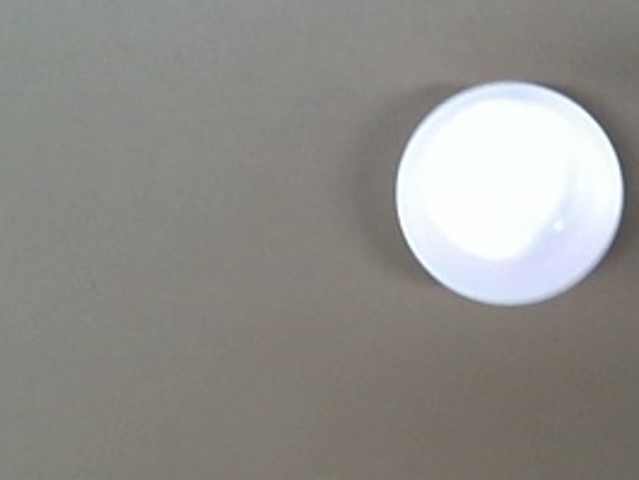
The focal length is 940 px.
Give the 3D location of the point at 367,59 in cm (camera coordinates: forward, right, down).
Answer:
(52.0, 2.8, -10.0)

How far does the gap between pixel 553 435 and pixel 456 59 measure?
236mm

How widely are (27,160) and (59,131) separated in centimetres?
2.6

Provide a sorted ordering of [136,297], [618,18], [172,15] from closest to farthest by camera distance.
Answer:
[618,18] < [172,15] < [136,297]

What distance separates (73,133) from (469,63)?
0.749ft

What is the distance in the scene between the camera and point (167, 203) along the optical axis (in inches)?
21.92

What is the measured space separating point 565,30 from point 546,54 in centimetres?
1.7

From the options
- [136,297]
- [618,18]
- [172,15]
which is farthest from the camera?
[136,297]

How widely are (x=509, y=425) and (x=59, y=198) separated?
0.986 ft

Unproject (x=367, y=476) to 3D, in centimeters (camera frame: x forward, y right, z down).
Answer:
(58.7, 3.1, 14.8)

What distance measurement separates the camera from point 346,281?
1.823 ft

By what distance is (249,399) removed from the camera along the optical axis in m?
0.583

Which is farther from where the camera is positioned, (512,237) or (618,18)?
(512,237)

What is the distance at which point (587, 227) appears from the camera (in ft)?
1.647

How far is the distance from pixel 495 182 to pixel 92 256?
0.241m

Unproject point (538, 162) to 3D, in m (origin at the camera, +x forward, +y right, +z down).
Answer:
(0.518, 0.124, -0.044)

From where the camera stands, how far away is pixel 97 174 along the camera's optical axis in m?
0.557

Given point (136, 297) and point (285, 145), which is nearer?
point (285, 145)

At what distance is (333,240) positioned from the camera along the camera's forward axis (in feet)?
1.805

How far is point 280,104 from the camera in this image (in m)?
0.533

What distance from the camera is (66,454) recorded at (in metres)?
0.609

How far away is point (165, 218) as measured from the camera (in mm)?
559
